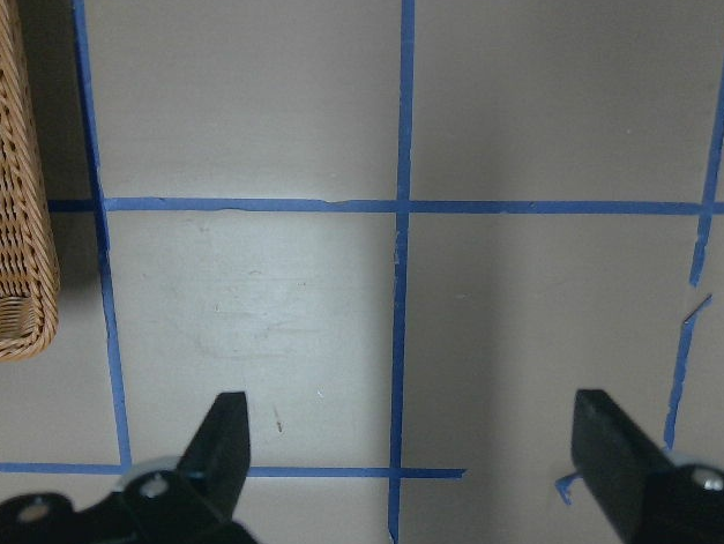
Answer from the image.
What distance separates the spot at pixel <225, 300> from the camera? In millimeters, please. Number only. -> 442
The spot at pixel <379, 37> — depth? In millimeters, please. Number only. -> 392
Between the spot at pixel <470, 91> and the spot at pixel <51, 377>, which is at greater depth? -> spot at pixel <51, 377>
